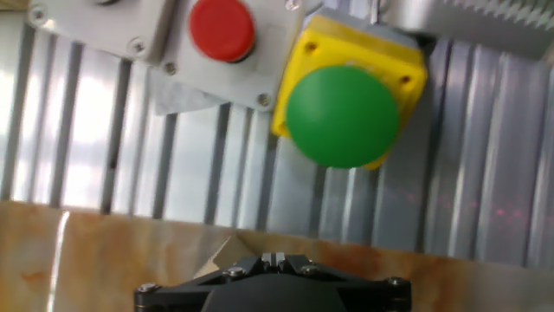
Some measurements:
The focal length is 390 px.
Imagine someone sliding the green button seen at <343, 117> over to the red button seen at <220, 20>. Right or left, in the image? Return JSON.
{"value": "left"}
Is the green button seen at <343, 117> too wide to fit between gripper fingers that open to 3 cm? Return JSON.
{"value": true}
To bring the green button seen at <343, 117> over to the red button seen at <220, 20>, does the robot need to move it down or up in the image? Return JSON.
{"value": "up"}
